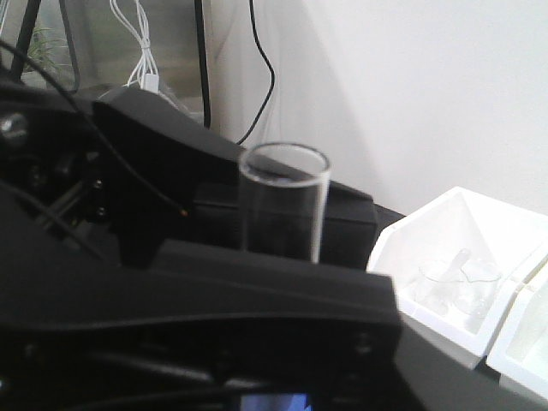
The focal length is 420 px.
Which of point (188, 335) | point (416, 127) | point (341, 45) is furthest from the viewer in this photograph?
point (341, 45)

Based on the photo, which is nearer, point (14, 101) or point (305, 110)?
point (14, 101)

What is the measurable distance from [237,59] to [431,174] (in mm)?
549

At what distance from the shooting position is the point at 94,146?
14.8 centimetres

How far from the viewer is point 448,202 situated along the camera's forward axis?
631 mm

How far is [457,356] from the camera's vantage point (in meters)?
0.447

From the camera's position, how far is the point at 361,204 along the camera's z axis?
5.47 inches

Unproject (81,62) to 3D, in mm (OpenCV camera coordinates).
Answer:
(-448, -312, 993)

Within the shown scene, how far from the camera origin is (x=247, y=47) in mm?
985

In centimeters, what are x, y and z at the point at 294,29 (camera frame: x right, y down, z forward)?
(4.3, -34.3, 86.8)

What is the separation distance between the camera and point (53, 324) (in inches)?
2.39

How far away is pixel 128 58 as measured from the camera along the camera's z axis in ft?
2.928

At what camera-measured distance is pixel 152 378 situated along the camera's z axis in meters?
0.069

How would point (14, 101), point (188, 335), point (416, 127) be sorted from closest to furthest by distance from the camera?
point (188, 335) → point (14, 101) → point (416, 127)

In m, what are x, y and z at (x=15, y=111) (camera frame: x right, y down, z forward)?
(-0.078, -0.026, 0.129)

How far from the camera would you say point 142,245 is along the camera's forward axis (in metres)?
0.163

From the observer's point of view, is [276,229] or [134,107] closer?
[276,229]

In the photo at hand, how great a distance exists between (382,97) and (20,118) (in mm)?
699

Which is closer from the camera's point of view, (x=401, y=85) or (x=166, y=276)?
(x=166, y=276)

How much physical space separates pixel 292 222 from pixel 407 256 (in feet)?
1.651

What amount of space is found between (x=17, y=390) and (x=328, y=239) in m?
0.088

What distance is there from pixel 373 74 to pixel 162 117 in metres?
0.673

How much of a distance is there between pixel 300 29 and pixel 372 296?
2.803 ft
